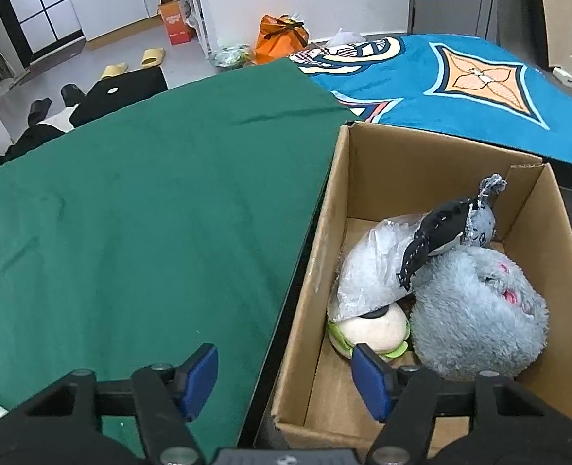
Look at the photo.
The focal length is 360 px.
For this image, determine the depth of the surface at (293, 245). 30.8 cm
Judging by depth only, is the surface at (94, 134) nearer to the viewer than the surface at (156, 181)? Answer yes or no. No
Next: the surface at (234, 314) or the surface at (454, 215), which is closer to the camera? The surface at (454, 215)
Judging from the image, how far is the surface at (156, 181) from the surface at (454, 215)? 31.6 cm
